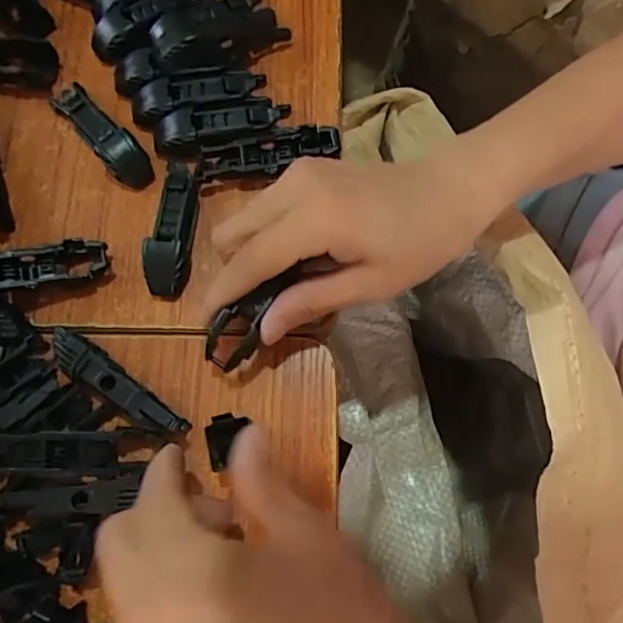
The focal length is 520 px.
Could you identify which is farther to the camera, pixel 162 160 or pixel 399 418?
pixel 399 418

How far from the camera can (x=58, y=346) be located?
231 mm

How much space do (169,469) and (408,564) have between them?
0.20 m

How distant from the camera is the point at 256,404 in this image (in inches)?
9.56

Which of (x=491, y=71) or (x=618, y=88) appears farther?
(x=491, y=71)

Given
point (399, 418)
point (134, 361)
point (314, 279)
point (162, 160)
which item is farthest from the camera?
point (399, 418)

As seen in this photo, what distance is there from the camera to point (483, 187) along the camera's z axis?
0.23 metres

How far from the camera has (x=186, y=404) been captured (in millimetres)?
244

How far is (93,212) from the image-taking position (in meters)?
0.27

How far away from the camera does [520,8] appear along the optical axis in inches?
16.88

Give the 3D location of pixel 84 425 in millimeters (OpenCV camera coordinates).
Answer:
(-103, 52, 239)

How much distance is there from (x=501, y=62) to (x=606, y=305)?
10.00 inches

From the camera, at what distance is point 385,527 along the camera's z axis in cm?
32.7

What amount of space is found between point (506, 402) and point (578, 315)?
21.8 centimetres

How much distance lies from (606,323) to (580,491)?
143 millimetres

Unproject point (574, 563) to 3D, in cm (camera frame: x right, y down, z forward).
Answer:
(11.6, 11.1, 23.2)

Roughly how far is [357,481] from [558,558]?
0.11m

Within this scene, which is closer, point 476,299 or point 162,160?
point 162,160

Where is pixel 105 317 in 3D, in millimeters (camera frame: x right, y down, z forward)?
(-100, 3, 254)

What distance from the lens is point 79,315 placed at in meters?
0.26

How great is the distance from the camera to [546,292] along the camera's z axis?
0.833 feet

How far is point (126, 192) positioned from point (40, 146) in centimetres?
5.6

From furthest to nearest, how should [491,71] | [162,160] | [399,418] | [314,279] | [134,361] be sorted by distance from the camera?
[491,71] → [399,418] → [162,160] → [134,361] → [314,279]
